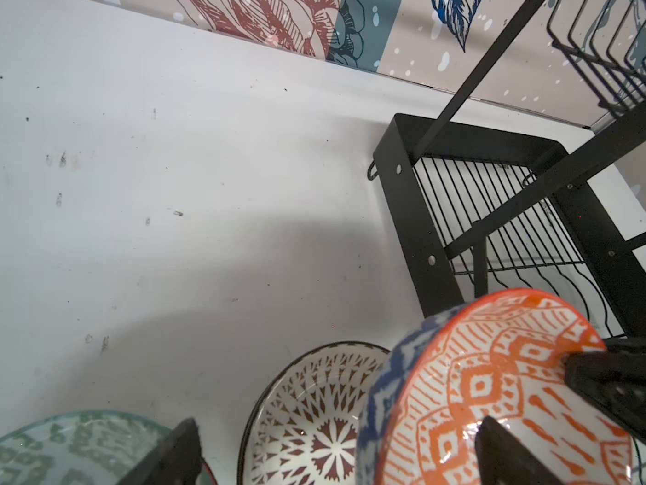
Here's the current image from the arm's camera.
Q: If the end effector should aim straight at the patterned bowl at x=30, y=483, what in-plane move is needed (inches)? Roughly is fine.
A: 5 left, then 2 down
